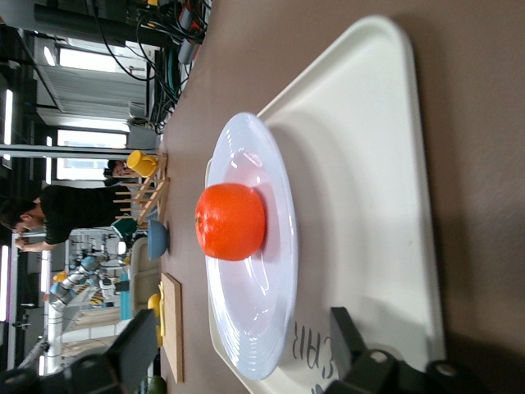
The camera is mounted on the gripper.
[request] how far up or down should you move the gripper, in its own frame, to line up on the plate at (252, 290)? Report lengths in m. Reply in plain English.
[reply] Go 0.05 meters down.
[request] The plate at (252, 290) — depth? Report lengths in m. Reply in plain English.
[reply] Close to 0.32 meters.
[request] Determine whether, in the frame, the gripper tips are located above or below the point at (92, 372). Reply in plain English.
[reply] The gripper tips appear above the point at (92, 372) in the frame.
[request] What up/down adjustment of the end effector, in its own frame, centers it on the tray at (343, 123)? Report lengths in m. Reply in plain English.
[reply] 0.10 meters up relative to the gripper axis.
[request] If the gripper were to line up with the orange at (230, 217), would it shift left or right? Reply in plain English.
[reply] Hmm, left.
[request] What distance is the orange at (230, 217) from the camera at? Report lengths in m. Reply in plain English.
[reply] About 0.27 meters from the camera.
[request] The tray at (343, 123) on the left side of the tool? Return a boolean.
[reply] False
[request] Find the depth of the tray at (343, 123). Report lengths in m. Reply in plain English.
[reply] Close to 0.20 meters.
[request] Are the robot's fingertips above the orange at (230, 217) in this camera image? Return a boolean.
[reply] False.
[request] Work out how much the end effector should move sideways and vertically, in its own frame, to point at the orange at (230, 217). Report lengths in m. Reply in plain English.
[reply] Move 0.02 meters left and 0.03 meters up.
